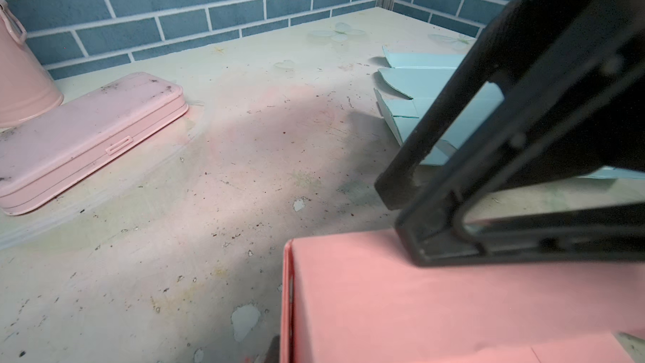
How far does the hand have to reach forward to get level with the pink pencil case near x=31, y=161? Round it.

That'd be 15 cm.

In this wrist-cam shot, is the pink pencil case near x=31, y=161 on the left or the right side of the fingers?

Looks like left.

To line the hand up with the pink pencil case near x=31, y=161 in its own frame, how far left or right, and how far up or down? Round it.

The alignment correction needed for the pink pencil case near x=31, y=161 in the end effector's frame is 23 cm to the left and 3 cm up.

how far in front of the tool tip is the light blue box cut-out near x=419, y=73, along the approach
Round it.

Something like 37 cm.

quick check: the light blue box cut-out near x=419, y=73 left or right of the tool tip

For the light blue box cut-out near x=419, y=73, it's right.

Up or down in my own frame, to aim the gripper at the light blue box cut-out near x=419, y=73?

In gripper coordinates, the vertical direction toward the light blue box cut-out near x=419, y=73 is up.

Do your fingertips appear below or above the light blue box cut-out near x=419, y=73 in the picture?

In the picture, the fingertips are below the light blue box cut-out near x=419, y=73.

